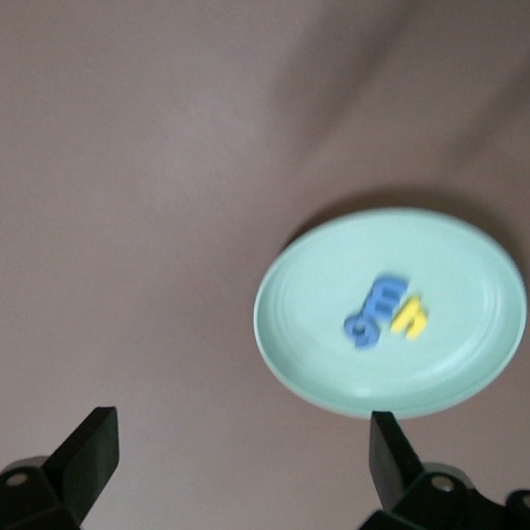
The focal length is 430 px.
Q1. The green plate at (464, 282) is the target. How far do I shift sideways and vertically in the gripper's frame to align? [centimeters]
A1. You'd move 15.2 centimeters right and 4.0 centimeters up.

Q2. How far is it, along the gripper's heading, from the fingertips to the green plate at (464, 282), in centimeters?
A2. Approximately 15.6 centimeters.

